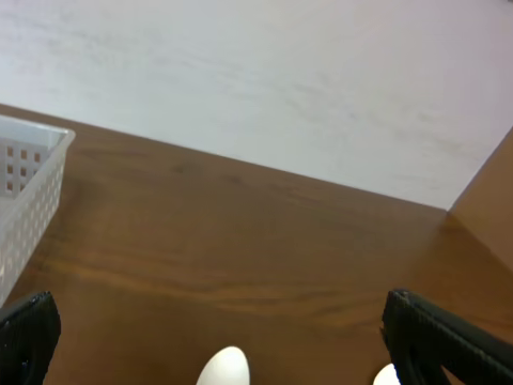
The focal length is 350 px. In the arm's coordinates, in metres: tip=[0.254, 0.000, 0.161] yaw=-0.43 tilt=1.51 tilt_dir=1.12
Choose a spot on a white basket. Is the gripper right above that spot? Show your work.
White basket: pixel (26, 203)
Spot straight below the gripper: below the picture
Error right in the picture ≈ -0.123 m
Error up in the picture ≈ 0.153 m
Picture right, in the arm's axes = (cos(yaw), sin(yaw)) = (cos(-0.43), sin(-0.43)) = (0.909, -0.417)
Picture up, in the arm's axes = (-sin(yaw), cos(yaw)) = (0.417, 0.909)
Move = error right × picture right + error up × picture up = -0.123 × (0.909, -0.417) + 0.153 × (0.417, 0.909) = (-0.048, 0.190) m
New position = tip + move = (0.254, 0.000) + (-0.048, 0.190) = (0.206, 0.190) m
Distance to move = √((-0.048)² + 0.190²) = 0.196 m
Lined up (within 0.02 m)? 0.196 ≥ 0.02, so no
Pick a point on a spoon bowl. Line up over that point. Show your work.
Spoon bowl: pixel (224, 367)
Spot straight below the gripper: below the picture
Error right in the picture ≈ 0.049 m
Error up in the picture ≈ 0.108 m
Picture right, in the arm's axes = (cos(yaw), sin(yaw)) = (cos(-0.43), sin(-0.43)) = (0.909, -0.417)
Picture up, in the arm's axes = (-sin(yaw), cos(yaw)) = (0.417, 0.909)
Move = error right × picture right + error up × picture up = 0.049 × (0.909, -0.417) + 0.108 × (0.417, 0.909) = (0.090, 0.078) m
New position = tip + move = (0.254, 0.000) + (0.090, 0.078) = (0.344, 0.078) m
Distance to move = √(0.090² + 0.078²) = 0.119 m
Already lined up (within 0.02 m)? 0.119 ≥ 0.02, so no
